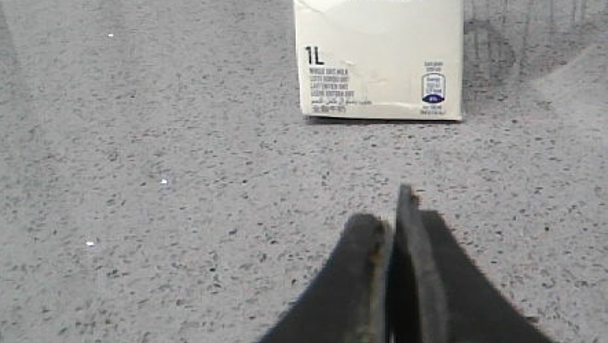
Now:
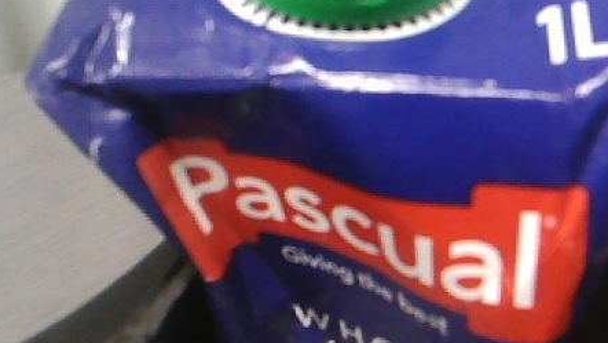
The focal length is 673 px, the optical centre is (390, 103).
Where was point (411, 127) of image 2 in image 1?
out of view
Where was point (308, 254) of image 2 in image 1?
out of view
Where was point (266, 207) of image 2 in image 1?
out of view
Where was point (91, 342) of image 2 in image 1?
out of view
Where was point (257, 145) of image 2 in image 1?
out of view
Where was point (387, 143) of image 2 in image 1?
out of view
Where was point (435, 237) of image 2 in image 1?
out of view
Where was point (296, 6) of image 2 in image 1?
out of view
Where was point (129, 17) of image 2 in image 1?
out of view
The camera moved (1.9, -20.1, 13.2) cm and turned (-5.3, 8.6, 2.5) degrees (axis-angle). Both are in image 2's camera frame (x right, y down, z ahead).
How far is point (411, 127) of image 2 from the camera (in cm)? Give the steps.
Match in image 1: out of view, so can't triangulate
Depth by eye: about 6.2 cm
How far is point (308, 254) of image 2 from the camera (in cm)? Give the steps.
Match in image 1: out of view, so can't triangulate
Depth by eye: about 8.0 cm
